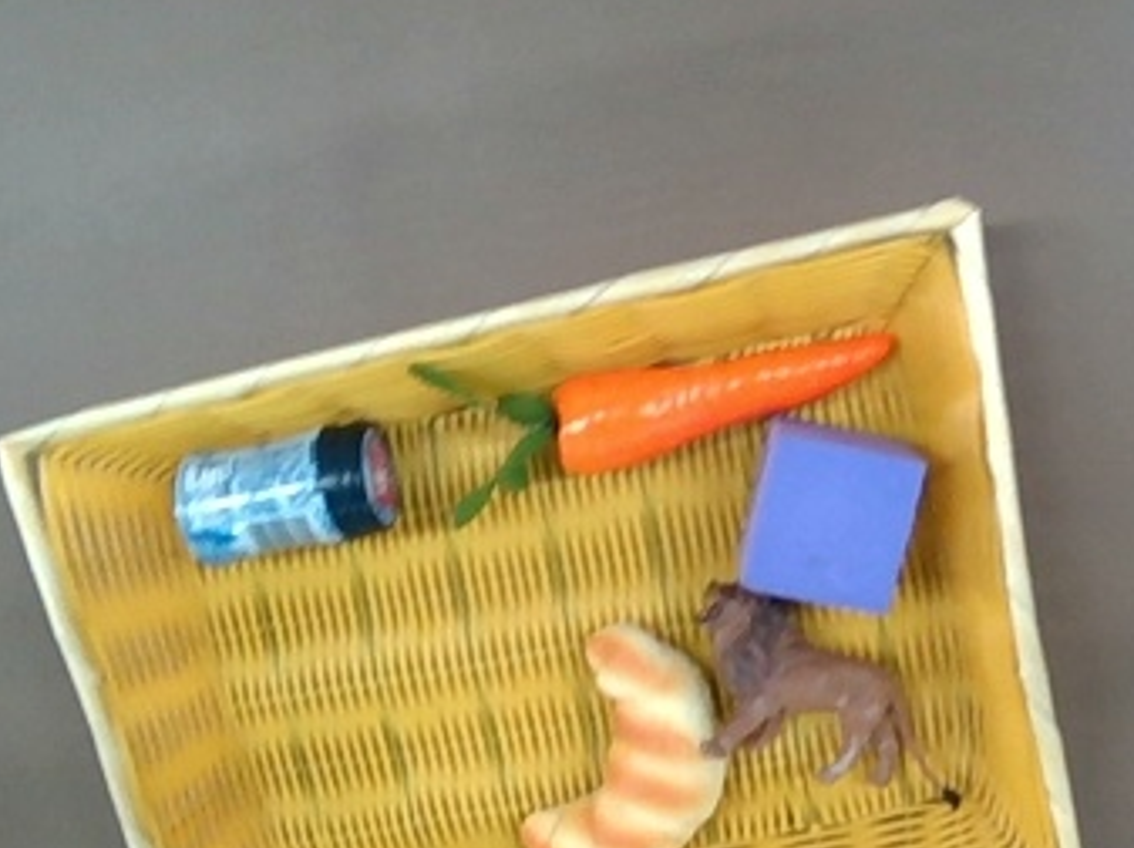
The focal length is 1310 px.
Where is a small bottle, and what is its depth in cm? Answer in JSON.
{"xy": [317, 486], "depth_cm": 51.8}
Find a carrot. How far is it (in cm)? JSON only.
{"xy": [610, 418], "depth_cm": 52.1}
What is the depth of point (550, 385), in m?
0.539
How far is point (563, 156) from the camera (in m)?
0.542
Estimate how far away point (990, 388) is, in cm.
48.7
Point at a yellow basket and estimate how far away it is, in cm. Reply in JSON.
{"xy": [334, 728], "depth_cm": 58.9}
